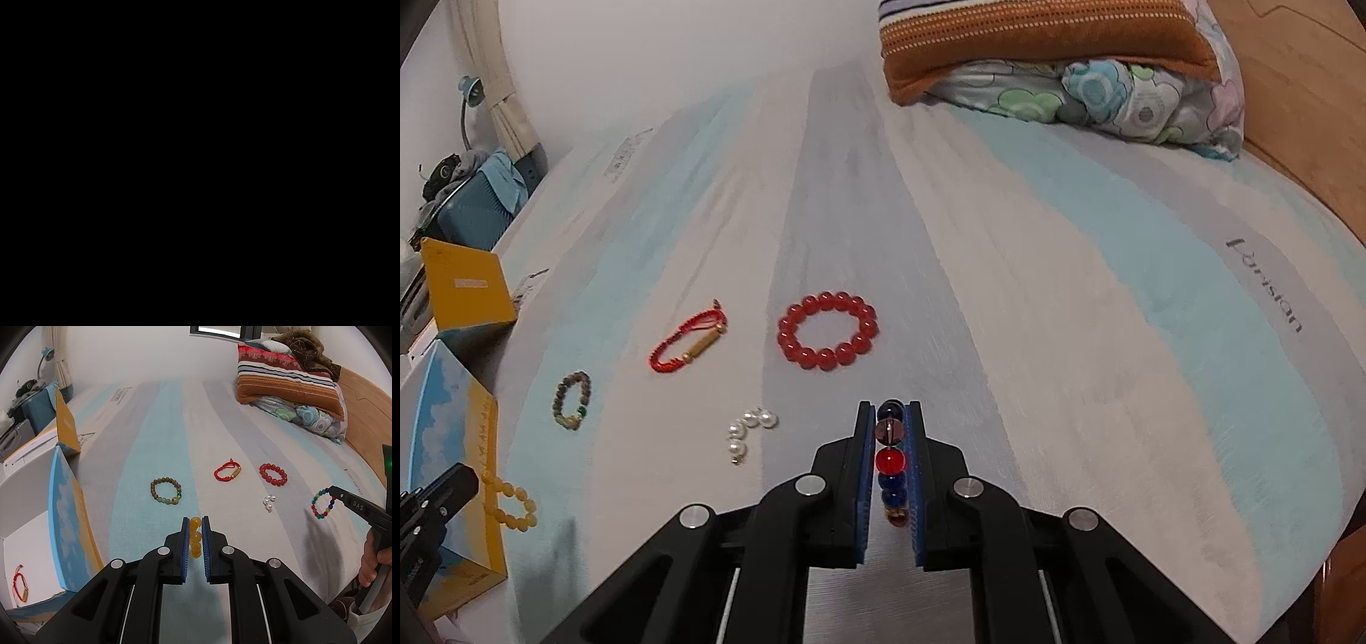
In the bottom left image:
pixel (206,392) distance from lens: 77 cm
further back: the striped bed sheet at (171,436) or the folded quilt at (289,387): The folded quilt
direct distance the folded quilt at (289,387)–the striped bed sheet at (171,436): 68 cm
